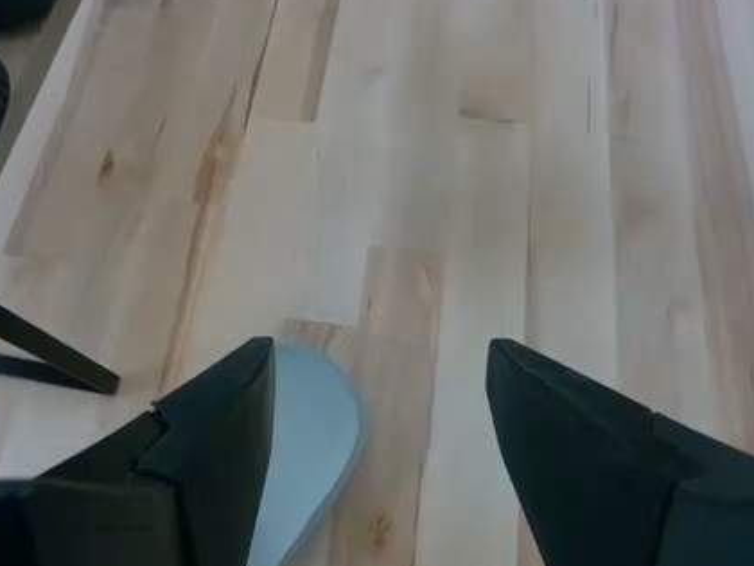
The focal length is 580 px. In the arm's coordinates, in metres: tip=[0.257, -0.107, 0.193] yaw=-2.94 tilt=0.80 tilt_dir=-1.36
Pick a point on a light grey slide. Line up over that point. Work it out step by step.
Light grey slide: pixel (318, 414)
Going straight down, the gripper lands at: (356, 474)
Gap right in the picture ≈ -0.018 m
Gap up in the picture ≈ 0.023 m
Picture right, in the arm's axes = (cos(yaw), sin(yaw)) = (cos(-2.94), sin(-2.94)) = (-0.980, -0.200)
Picture up, in the arm's axes = (-sin(yaw), cos(yaw)) = (0.200, -0.980)
Move = gap right * picture right + gap up * picture up = -0.018 * (-0.980, -0.200) + 0.023 * (0.200, -0.980) = (0.022, -0.019) m
New position = tip + move = (0.257, -0.107) + (0.022, -0.019) = (0.279, -0.126) m
Length of the move = sqrt(0.022^2 + (-0.019)^2) = 0.029 m
Lined up before the move (within 0.02 m)? 0.029 >= 0.02, so no
